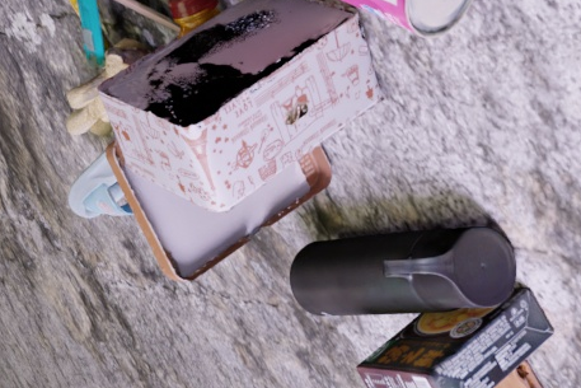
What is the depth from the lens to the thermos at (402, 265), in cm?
94.5
